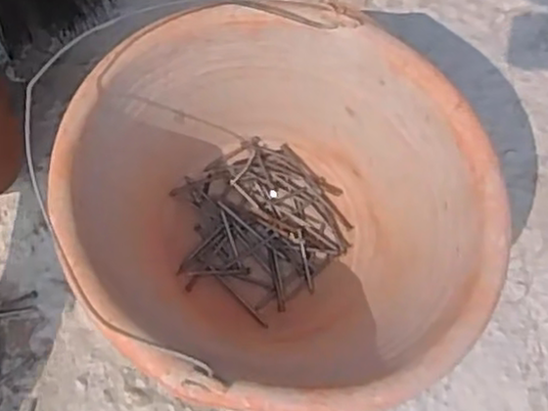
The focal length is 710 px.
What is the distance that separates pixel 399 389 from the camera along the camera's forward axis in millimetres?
394

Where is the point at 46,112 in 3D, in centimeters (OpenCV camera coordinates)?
(-19.5, -8.0, 58.6)

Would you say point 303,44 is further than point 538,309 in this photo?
No

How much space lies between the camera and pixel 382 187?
53.5 cm

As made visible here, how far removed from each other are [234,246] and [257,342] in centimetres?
7.7

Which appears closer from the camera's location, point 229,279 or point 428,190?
point 428,190

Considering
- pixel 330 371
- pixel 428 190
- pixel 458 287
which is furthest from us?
pixel 330 371

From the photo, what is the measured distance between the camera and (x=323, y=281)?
57.7 cm

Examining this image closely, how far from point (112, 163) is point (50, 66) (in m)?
0.168

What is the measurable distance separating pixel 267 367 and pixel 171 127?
0.196 metres

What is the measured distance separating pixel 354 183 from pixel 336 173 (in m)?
0.020

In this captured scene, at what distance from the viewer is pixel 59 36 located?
57.6 centimetres

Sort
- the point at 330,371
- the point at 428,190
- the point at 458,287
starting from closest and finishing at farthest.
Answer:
1. the point at 458,287
2. the point at 428,190
3. the point at 330,371

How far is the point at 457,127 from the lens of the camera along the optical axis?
1.413 ft

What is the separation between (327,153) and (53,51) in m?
0.244

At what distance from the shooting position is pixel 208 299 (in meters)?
0.564

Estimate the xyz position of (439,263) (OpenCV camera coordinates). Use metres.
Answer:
(0.100, 0.035, 0.461)

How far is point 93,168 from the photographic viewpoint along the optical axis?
0.437 m

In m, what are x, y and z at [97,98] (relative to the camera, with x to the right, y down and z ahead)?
(-0.108, -0.066, 0.421)

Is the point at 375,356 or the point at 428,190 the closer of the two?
the point at 428,190

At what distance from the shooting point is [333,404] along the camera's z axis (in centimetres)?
38.8

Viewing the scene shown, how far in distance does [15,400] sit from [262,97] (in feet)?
0.979

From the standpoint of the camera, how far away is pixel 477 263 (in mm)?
427
